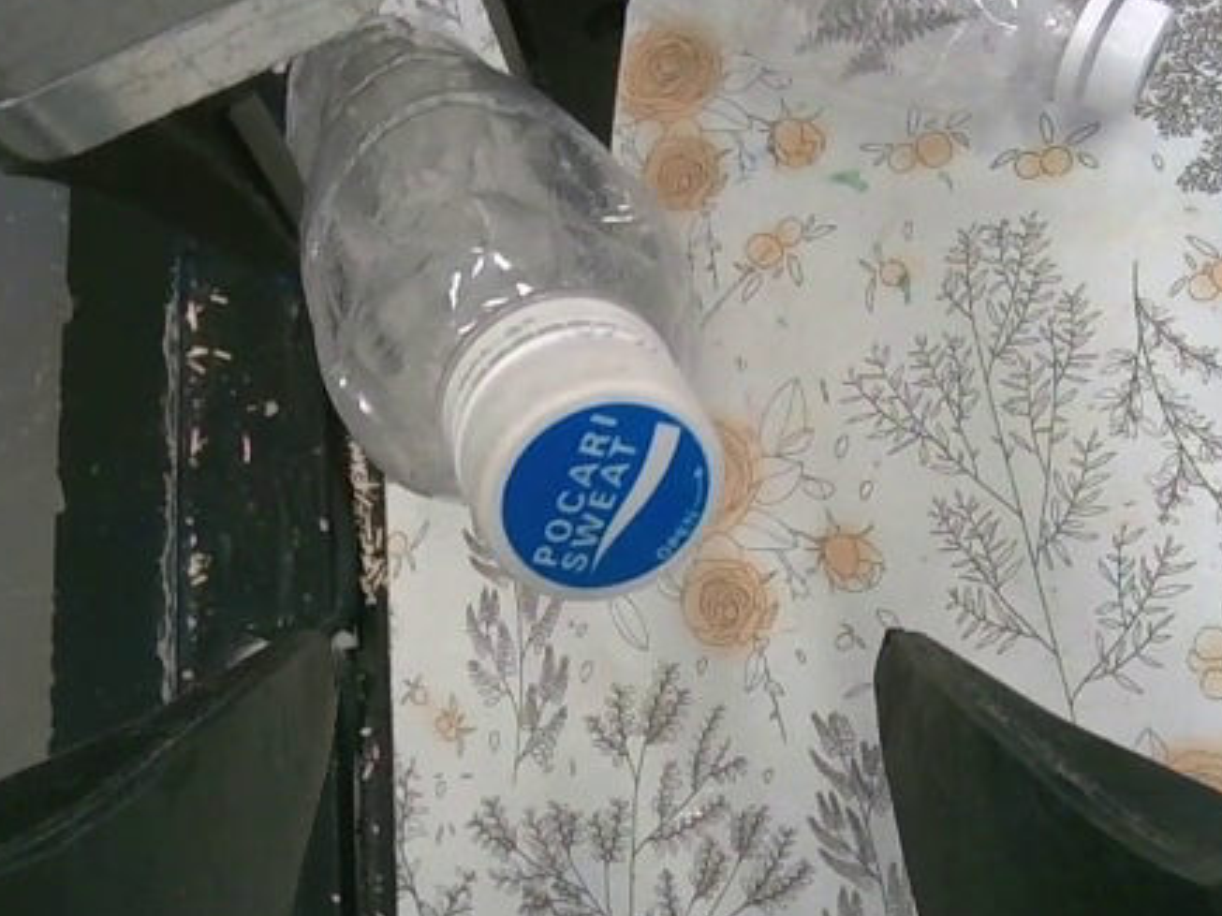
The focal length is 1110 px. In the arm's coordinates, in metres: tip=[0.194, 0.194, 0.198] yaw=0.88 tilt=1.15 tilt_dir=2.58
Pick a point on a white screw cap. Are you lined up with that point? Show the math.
White screw cap: at (577, 431)
Where the gripper would land if it went straight down: (793, 739)
Gap right in the picture ≈ 0.009 m (measured in the arm's xy plane; from this camera angle, the point appears left of the landing spot)
Gap up in the picture ≈ 0.019 m
Picture right, in the arm's axes = (cos(yaw), sin(yaw)) = (cos(0.88), sin(0.88)) = (0.637, 0.771)
Picture up, in the arm's axes = (-sin(yaw), cos(yaw)) = (-0.771, 0.637)
Move = gap right × picture right + gap up × picture up = 0.009 × (0.637, 0.771) + 0.019 × (-0.771, 0.637) = (-0.009, 0.019) m
New position = tip + move = (0.194, 0.194) + (-0.009, 0.019) = (0.185, 0.213) m
Length of the move = √((-0.009)² + 0.019²) = 0.021 m
Lined up (within 0.02 m)? 0.021 ≥ 0.02, so no
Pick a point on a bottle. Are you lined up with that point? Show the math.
Bottle: at (495, 276)
Where the gripper would land if it went straight down: (793, 739)
Gap right in the picture ≈ -0.008 m
Gap up in the picture ≈ 0.047 m
Picture right, in the arm's axes = (cos(yaw), sin(yaw)) = (cos(0.88), sin(0.88)) = (0.637, 0.771)
Picture up, in the arm's axes = (-sin(yaw), cos(yaw)) = (-0.771, 0.637)
Move = gap right × picture right + gap up × picture up = -0.008 × (0.637, 0.771) + 0.047 × (-0.771, 0.637) = (-0.041, 0.024) m
New position = tip + move = (0.194, 0.194) + (-0.041, 0.024) = (0.153, 0.218) m
Length of the move = √((-0.041)² + 0.024²) = 0.048 m
Lined up (within 0.02 m)? 0.048 ≥ 0.02, so no
